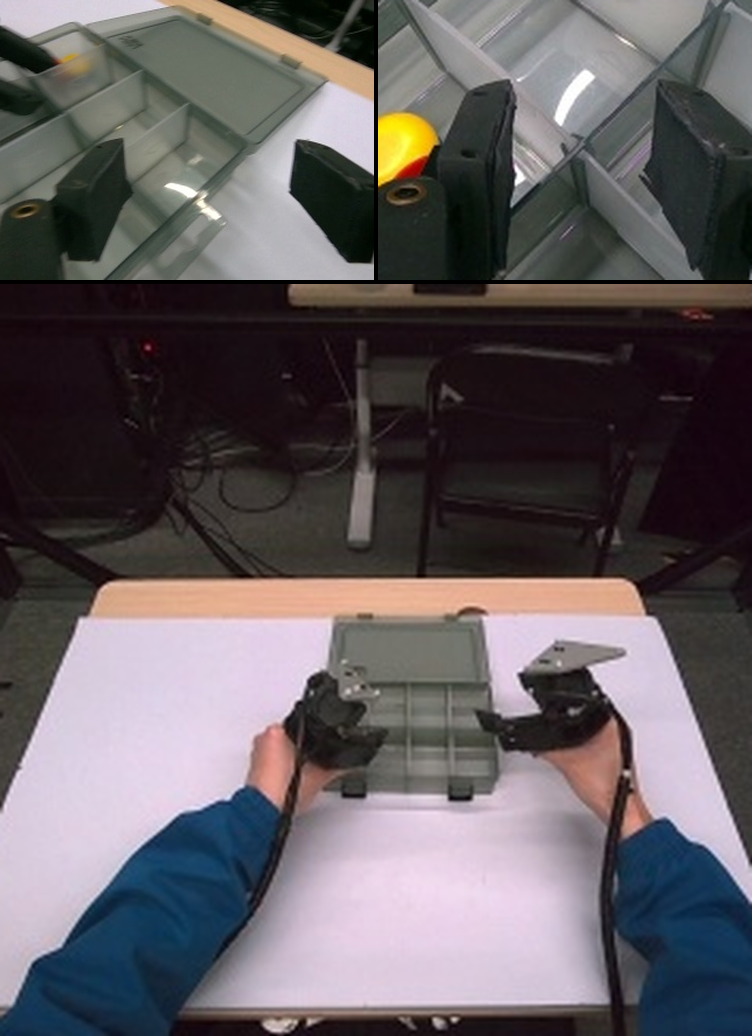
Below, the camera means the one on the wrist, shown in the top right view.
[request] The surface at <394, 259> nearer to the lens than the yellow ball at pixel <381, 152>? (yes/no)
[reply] yes
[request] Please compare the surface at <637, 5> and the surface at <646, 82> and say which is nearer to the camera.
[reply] the surface at <646, 82>
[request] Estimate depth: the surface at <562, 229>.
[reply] 13.1cm
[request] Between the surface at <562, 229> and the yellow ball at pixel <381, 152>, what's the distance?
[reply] 5.4cm
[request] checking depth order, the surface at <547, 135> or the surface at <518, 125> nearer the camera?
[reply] the surface at <547, 135>
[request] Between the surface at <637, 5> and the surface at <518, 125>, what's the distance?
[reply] 4.9cm
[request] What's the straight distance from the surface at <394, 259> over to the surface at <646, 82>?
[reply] 6.9cm
